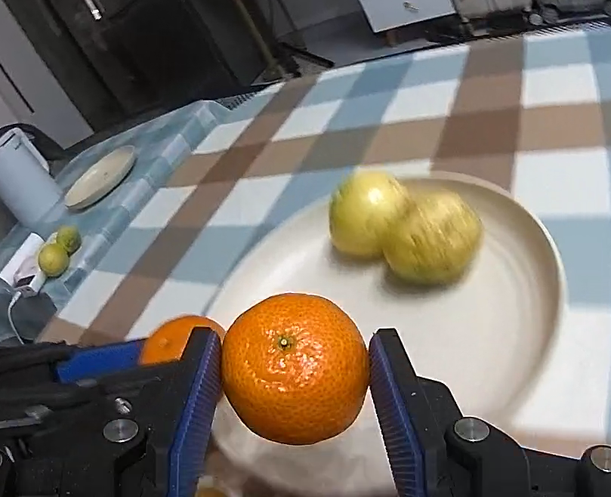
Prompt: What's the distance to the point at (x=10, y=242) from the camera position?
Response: about 1.08 m

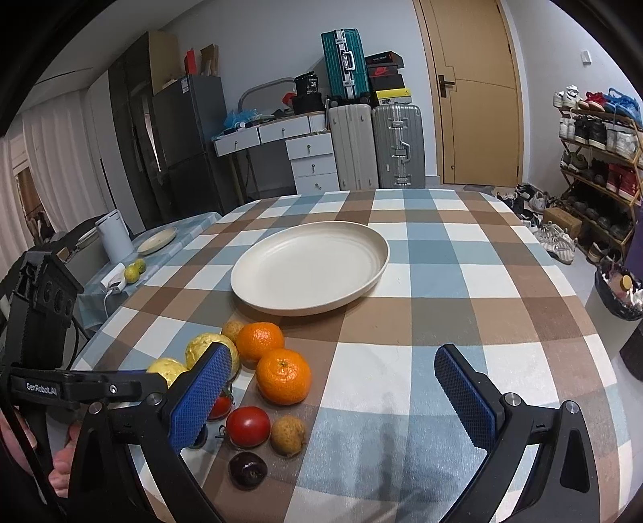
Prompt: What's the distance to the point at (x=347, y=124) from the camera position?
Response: about 1.69 m

